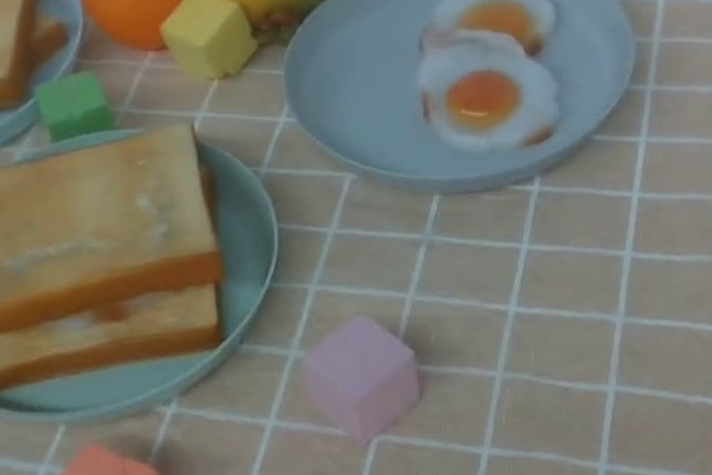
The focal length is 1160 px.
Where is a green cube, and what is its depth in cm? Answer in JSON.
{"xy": [75, 107], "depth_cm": 63.3}
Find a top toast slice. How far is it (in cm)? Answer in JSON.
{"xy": [91, 233], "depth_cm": 54.9}
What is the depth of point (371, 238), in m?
0.585
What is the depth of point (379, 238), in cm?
58.4
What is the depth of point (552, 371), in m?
0.516
